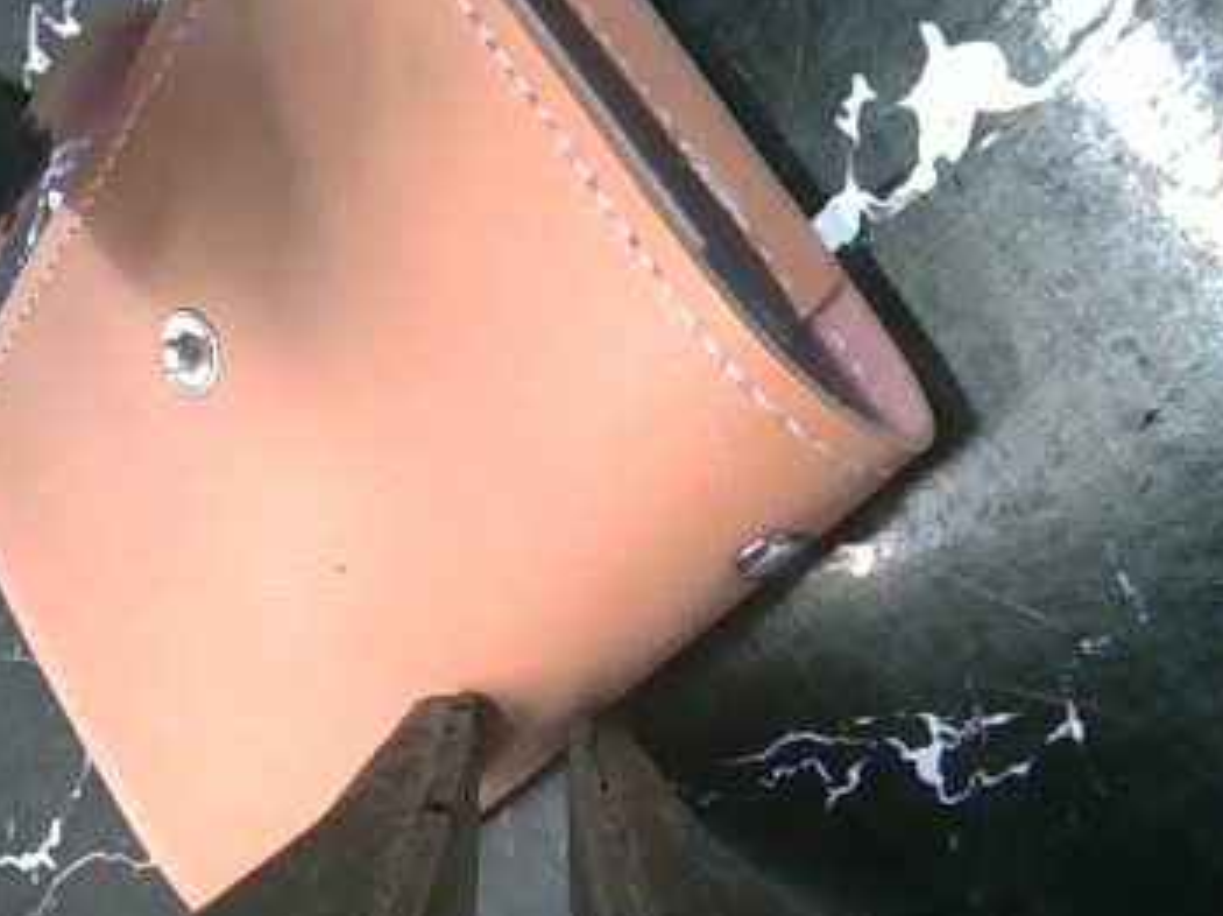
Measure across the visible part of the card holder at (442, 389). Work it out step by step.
True size ≈ 7.9 cm
Edges: (131, 65), (601, 704)
Size in pixels = √((601 − 131)² + (704 − 65)²) = 793 px
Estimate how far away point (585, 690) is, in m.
0.138
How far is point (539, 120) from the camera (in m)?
0.120
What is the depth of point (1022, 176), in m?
0.115
